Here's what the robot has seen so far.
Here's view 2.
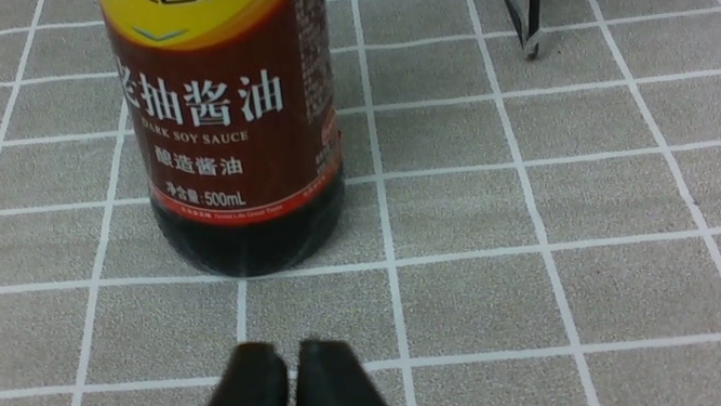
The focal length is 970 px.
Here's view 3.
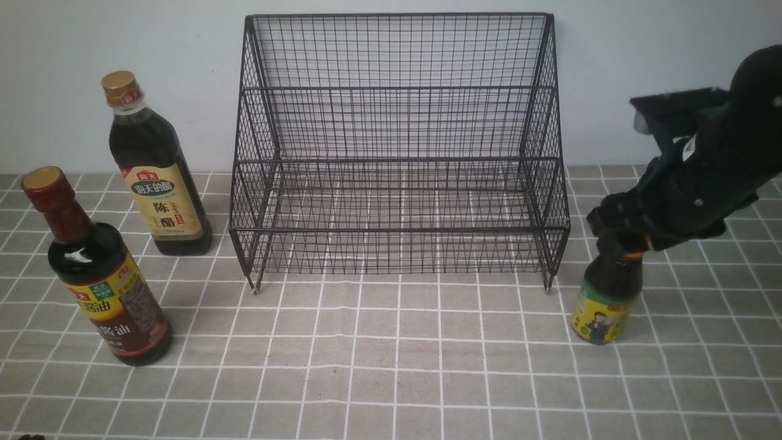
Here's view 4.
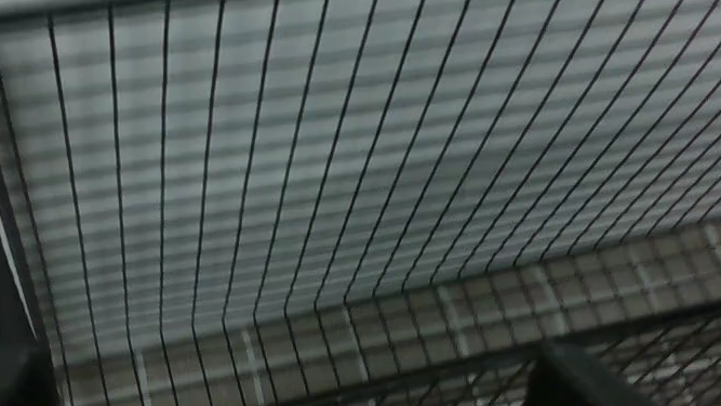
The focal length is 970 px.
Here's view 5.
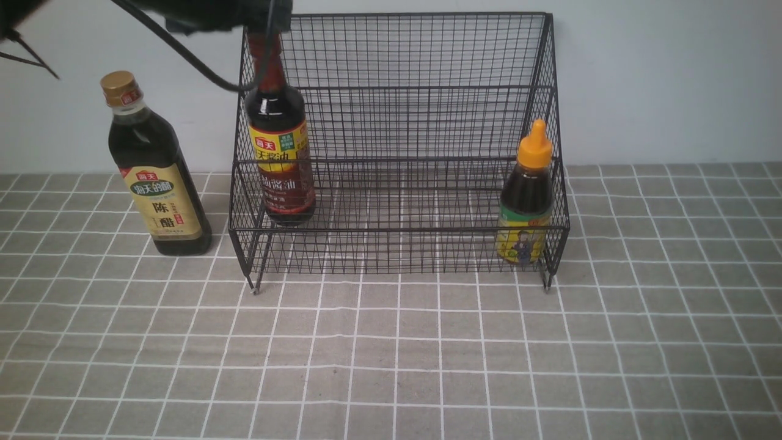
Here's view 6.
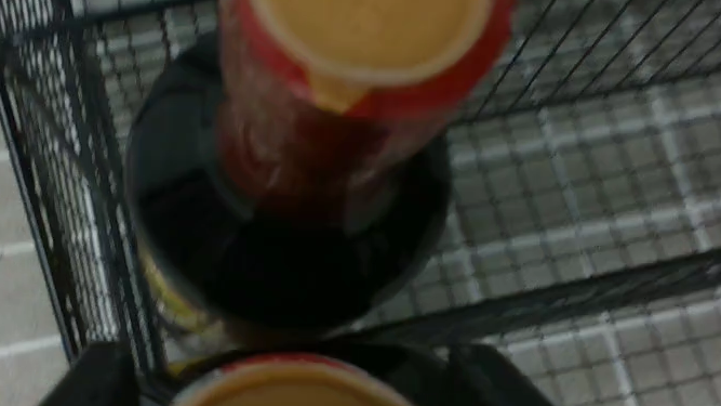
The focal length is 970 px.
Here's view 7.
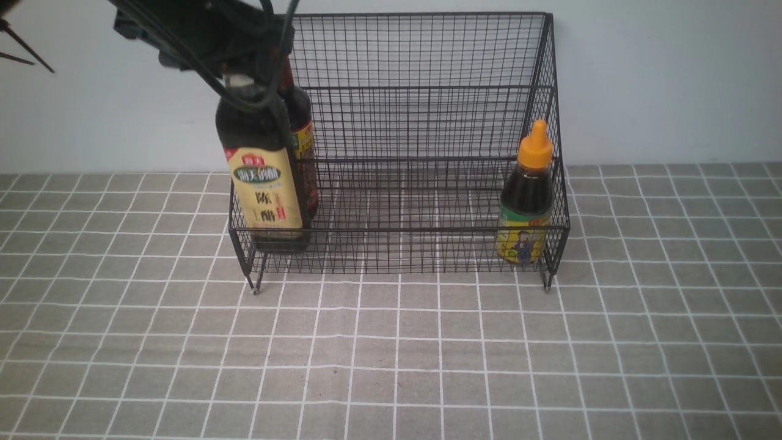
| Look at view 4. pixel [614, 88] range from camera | 37 centimetres |
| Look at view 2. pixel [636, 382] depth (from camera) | 28 centimetres |
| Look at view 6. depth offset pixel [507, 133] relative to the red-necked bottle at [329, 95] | 31 centimetres |
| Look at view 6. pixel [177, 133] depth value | 17 centimetres |
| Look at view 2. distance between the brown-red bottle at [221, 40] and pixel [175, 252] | 10 centimetres |
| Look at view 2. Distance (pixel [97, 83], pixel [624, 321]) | 22 centimetres |
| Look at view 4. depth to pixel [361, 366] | 45 centimetres |
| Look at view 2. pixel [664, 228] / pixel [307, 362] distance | 23 centimetres |
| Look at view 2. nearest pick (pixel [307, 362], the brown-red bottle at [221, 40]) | Pixel [307, 362] |
